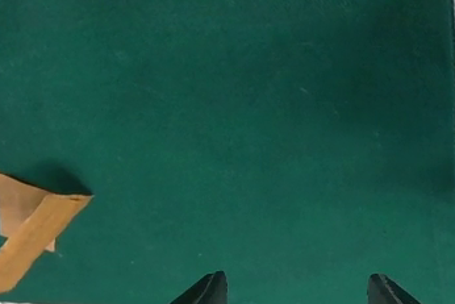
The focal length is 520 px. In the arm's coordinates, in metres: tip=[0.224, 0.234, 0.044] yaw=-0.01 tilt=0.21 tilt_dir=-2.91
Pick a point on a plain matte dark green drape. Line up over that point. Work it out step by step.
Plain matte dark green drape: at (233, 67)
Where the gripper would land: (319, 192)
Offset right in the picture ≈ -0.023 m
Offset up in the picture ≈ 0.048 m
Picture right, in the arm's axes = (cos(yaw), sin(yaw)) = (cos(-0.01), sin(-0.01)) = (1.000, -0.010)
Picture up, in the arm's axes = (-sin(yaw), cos(yaw)) = (0.010, 1.000)
Move = offset right × picture right + offset up × picture up = -0.023 × (1.000, -0.010) + 0.048 × (0.010, 1.000) = (-0.023, 0.048) m
Goal = tip + move = (0.224, 0.234) + (-0.023, 0.048) = (0.201, 0.282) m
Length of the move = √((-0.023)² + 0.048²) = 0.053 m
Lined up already (within 0.02 m)? 0.053 ≥ 0.02, so no
